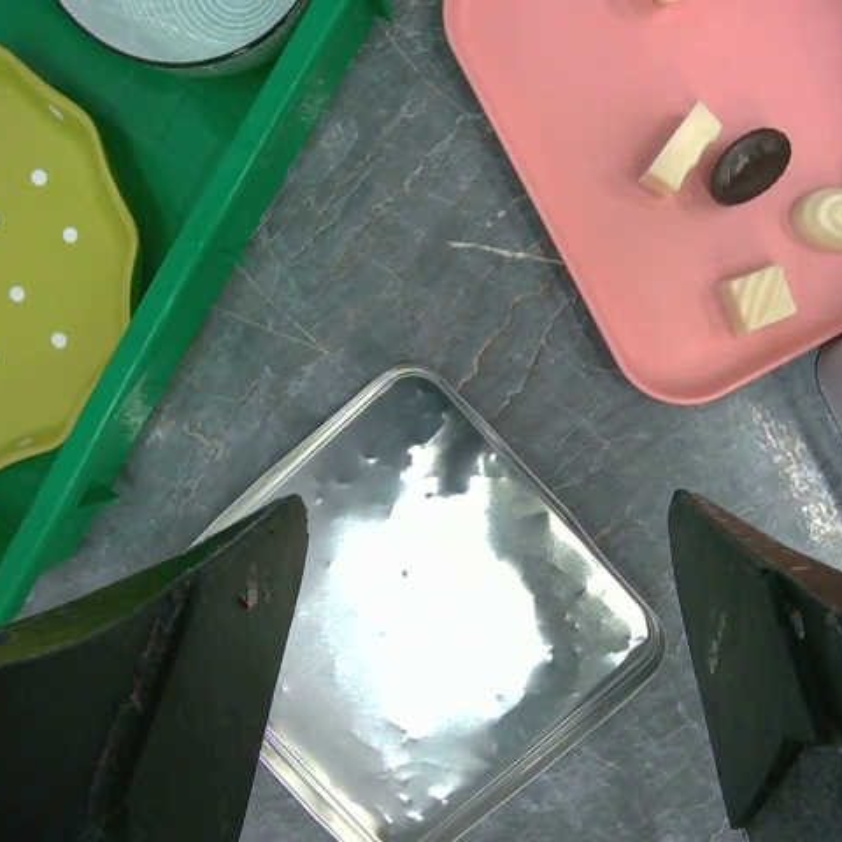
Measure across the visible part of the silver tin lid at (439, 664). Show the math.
True size ≈ 19.5 cm
Edge pixels: (270, 467), (535, 776)
Size in pixels = √((535 - 270)² + (776 - 467)²) = 407 px
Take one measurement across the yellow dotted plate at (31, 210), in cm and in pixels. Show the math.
True size ≈ 16.4 cm
Edge pixels: (31, 72), (31, 455)
Size in pixels = 455 - 72 = 383 px
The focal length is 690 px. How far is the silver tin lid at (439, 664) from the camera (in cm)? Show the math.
Distance from the camera = focal length × true size / size in pixels = 690 × 19.5 / 407 = 33.1 cm
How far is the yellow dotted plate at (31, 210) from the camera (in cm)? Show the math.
Distance from the camera = focal length × true size / size in pixels = 690 × 16.4 / 383 = 29.5 cm
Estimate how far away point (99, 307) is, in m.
0.309
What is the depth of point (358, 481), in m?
0.321
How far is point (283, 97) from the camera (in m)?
0.249
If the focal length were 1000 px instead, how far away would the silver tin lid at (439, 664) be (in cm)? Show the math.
Distance from the camera = focal length × true size / size in pixels = 1000 × 19.5 / 407 = 47.9 cm
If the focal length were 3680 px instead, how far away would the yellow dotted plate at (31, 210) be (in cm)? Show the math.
Distance from the camera = focal length × true size / size in pixels = 3680 × 16.4 / 383 = 157.6 cm
